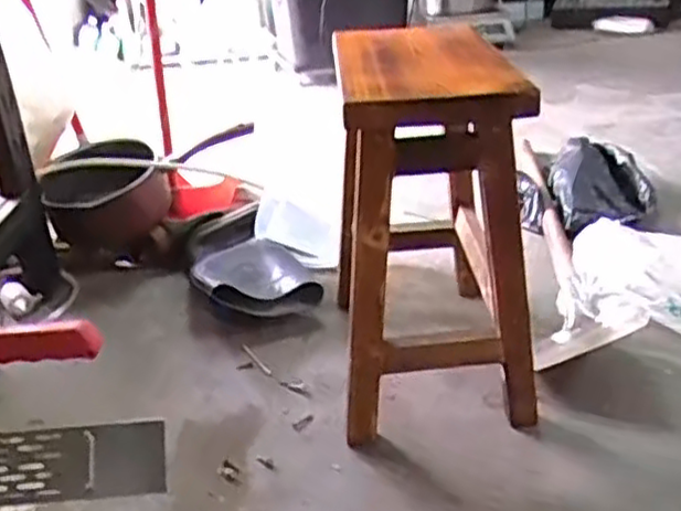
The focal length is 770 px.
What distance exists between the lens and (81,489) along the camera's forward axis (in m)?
0.61

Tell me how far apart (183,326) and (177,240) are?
22.0 cm

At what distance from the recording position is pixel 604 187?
1.48m

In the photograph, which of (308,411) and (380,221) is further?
(308,411)

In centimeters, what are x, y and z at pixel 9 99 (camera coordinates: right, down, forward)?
(-50.7, -23.8, 120.4)

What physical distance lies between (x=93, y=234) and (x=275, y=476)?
68.1 centimetres

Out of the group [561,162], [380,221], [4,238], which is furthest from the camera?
[561,162]

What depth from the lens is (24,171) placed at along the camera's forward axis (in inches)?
49.79

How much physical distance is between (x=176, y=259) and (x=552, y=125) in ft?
3.61

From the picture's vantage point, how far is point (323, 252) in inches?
53.60

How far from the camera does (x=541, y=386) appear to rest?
99.5 cm

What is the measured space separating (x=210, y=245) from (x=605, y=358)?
0.70m

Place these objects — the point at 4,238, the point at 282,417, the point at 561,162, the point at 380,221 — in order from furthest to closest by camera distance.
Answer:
1. the point at 561,162
2. the point at 4,238
3. the point at 282,417
4. the point at 380,221

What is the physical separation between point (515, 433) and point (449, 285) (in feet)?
1.28

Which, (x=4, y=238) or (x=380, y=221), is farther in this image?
(x=4, y=238)

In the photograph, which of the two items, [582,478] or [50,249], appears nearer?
[582,478]

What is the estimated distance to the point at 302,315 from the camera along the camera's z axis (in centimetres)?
120.1

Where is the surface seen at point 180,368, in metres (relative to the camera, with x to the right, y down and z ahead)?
(-0.221, 0.156, 1.071)

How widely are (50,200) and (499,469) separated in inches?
36.10

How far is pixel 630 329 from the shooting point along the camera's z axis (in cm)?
99.2

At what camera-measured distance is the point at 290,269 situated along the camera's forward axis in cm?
128.9

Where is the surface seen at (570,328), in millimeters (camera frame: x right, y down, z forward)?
(332, 105, 1105)

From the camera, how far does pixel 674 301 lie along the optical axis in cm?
113.8
